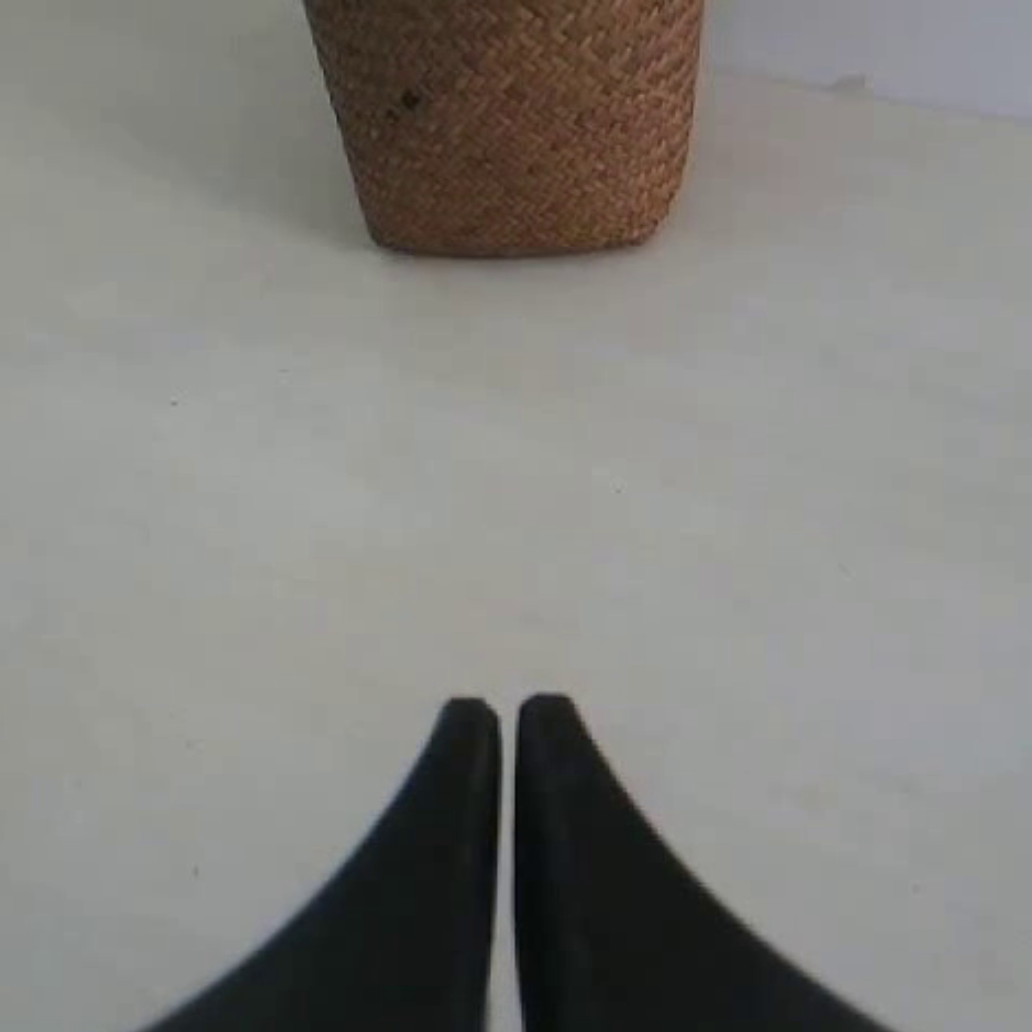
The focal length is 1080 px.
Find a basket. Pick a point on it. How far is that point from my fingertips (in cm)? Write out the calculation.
Where the fingertips would meet: at (514, 770), depth: about 12.0 cm
Basket: at (500, 113), depth: about 52.0 cm
Ahead = object depth - fingertip depth = 52.0 - 12.0 = 40.0 cm
Right of the fingertips: about -0.8 cm
Down from the fingertips: about -20.8 cm
Distance = sqrt(ahead^2 + right^2 + down^2) = sqrt(40.0^2 + (-0.8)^2 + (-20.8)^2) = 45.1 cm
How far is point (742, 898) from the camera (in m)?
0.361
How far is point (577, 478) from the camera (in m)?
0.492
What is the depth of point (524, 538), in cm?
47.1
